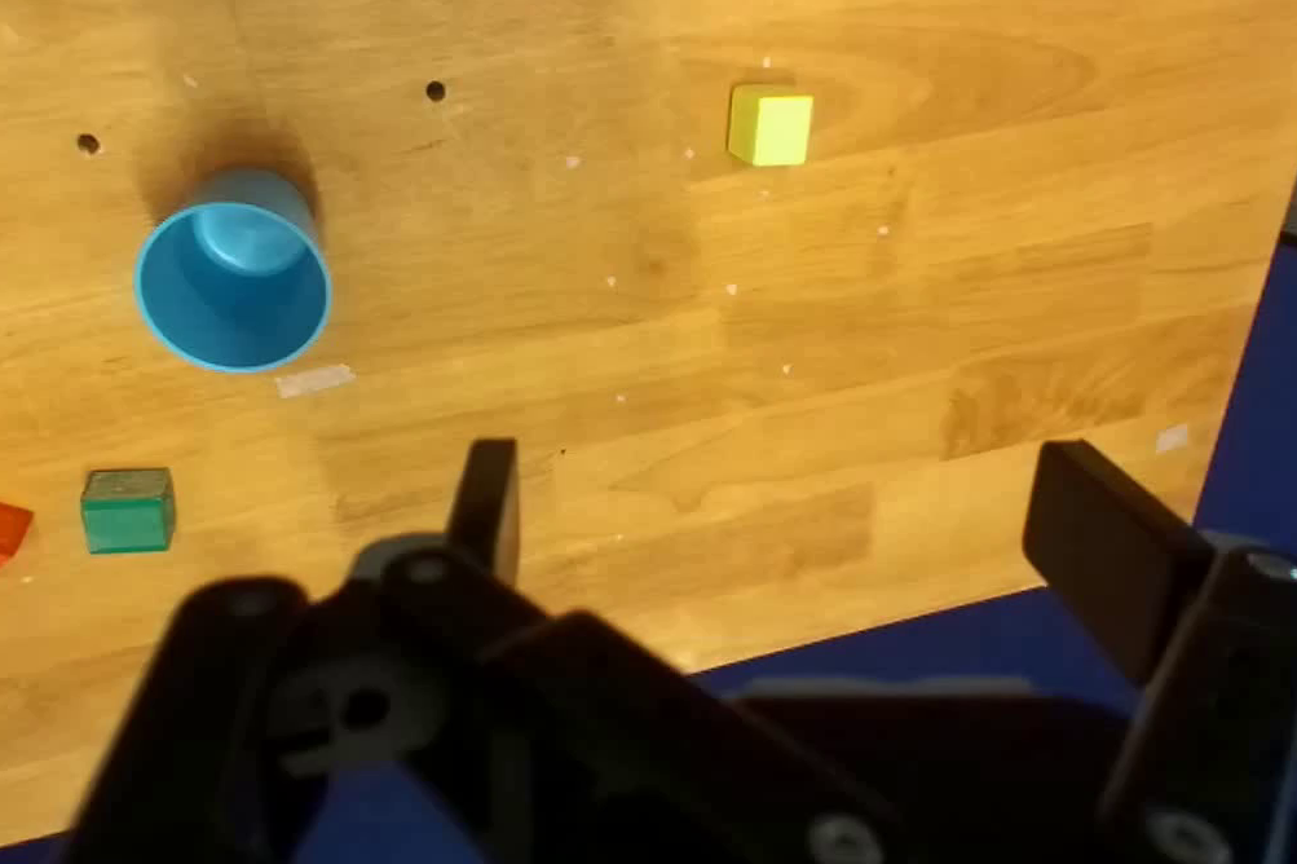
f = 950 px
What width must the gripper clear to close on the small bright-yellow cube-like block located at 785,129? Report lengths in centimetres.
4.2 cm.
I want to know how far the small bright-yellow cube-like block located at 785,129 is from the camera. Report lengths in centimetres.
49.2 cm.
